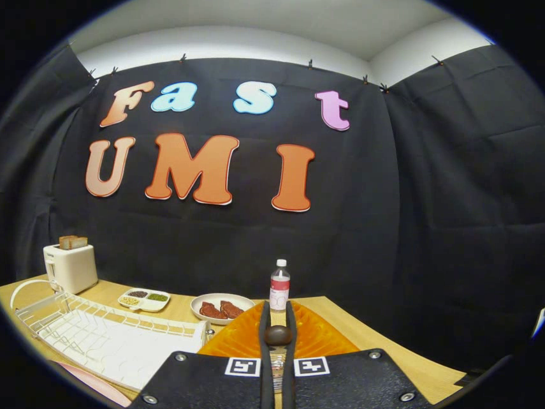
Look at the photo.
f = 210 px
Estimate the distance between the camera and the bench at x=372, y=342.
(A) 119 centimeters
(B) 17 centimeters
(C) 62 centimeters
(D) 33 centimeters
(D) 33 centimeters
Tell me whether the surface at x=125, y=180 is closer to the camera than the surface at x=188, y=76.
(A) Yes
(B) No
(A) Yes
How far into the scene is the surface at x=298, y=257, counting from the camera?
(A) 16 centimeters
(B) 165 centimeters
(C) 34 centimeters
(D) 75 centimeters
(D) 75 centimeters
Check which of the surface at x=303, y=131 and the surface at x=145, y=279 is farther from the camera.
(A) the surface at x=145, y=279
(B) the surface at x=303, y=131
(B) the surface at x=303, y=131
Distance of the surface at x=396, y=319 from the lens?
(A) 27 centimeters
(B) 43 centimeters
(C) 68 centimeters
(C) 68 centimeters
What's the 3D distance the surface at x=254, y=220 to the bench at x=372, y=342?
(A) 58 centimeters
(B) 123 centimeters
(A) 58 centimeters
